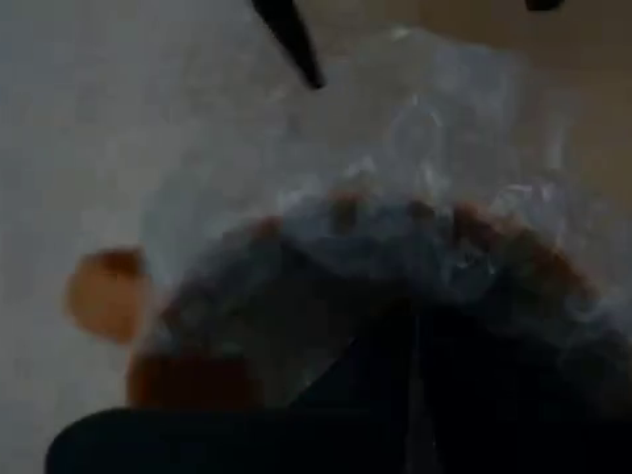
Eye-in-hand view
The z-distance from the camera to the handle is 6 in.
